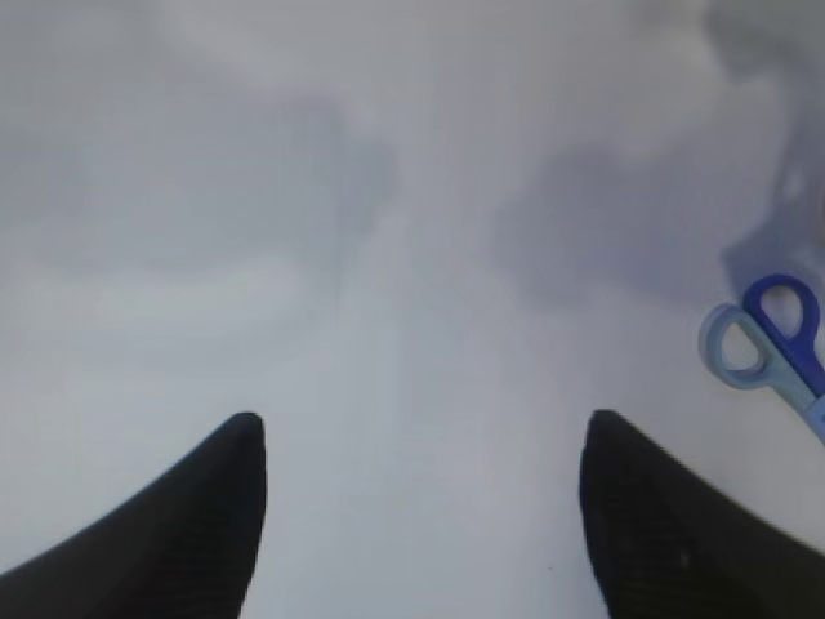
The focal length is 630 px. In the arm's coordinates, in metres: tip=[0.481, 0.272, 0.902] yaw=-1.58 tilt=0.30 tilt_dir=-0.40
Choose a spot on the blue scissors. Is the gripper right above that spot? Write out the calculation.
Blue scissors: pixel (789, 368)
Where the gripper would land: (381, 338)
Error right in the picture ≈ 0.168 m
Error up in the picture ≈ -0.013 m
Picture right, in the arm's axes = (cos(yaw), sin(yaw)) = (cos(-1.58), sin(-1.58)) = (-0.009, -1.000)
Picture up, in the arm's axes = (-sin(yaw), cos(yaw)) = (1.000, -0.009)
Move = error right · picture right + error up · picture up = 0.168 · (-0.009, -1.000) + (-0.013) · (1.000, -0.009) = (-0.015, -0.168) m
Goal = tip + move = (0.481, 0.272) + (-0.015, -0.168) = (0.466, 0.104) m
Distance to move = √((-0.015)² + (-0.168)²) = 0.169 m
Lined up (within 0.02 m)? 0.169 ≥ 0.02, so no
